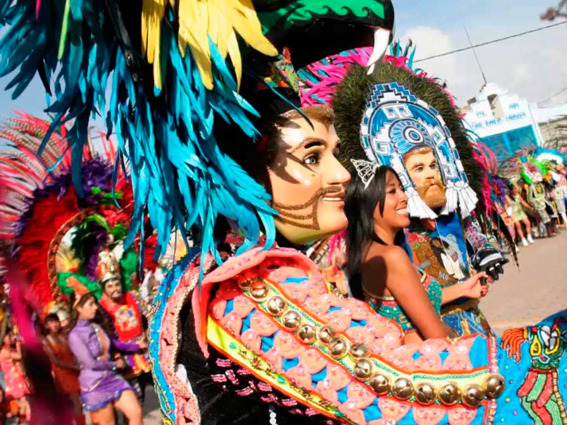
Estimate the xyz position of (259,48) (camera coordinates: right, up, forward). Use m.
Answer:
(-0.05, 0.36, 1.35)

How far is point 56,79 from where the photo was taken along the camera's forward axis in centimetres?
154

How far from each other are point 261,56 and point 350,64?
5.29 feet

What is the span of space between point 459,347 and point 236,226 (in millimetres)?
639

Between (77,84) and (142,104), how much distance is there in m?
0.17

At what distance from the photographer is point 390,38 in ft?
5.45

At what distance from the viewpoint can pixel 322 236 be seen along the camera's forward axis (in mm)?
1696

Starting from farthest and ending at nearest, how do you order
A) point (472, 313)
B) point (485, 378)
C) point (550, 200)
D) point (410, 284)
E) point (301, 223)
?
point (550, 200), point (472, 313), point (410, 284), point (301, 223), point (485, 378)

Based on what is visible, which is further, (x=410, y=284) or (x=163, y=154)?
(x=410, y=284)

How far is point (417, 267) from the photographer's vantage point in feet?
9.65

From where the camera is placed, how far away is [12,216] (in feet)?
9.51

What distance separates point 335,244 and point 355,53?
1097 mm

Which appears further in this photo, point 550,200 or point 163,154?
point 550,200

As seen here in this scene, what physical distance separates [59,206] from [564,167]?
45.2ft

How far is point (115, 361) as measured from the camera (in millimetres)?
5351

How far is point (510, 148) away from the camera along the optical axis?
82.9 feet

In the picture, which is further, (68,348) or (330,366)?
(68,348)

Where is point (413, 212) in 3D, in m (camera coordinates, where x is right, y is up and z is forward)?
(0.65, 0.00, 3.09)

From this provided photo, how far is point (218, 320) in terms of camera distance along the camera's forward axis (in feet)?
4.80

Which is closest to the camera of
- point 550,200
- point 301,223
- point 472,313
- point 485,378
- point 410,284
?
point 485,378

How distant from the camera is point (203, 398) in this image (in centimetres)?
159

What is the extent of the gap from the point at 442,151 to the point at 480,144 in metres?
1.01

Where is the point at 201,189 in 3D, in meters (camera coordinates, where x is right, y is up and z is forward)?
(-0.20, 0.06, 1.49)
